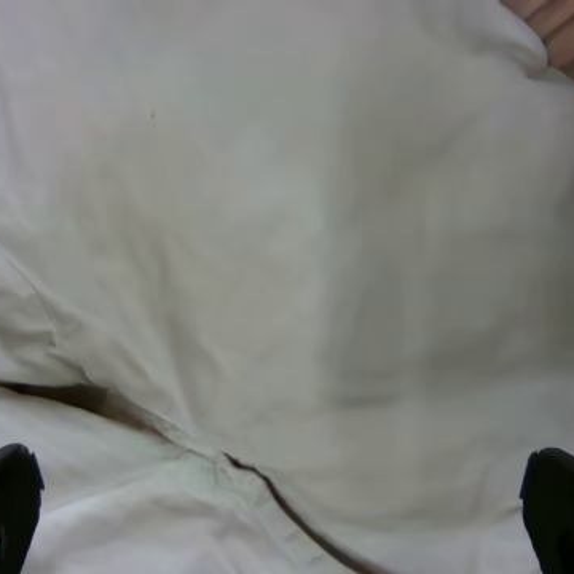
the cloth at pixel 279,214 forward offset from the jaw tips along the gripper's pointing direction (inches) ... 6.3
